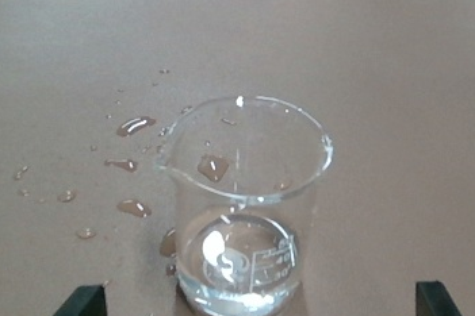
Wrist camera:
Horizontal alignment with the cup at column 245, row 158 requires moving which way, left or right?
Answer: left
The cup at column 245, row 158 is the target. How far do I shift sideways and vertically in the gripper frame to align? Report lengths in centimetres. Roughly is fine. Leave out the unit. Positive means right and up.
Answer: [-1, 2]
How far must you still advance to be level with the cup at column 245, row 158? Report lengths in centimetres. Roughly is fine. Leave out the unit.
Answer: 8
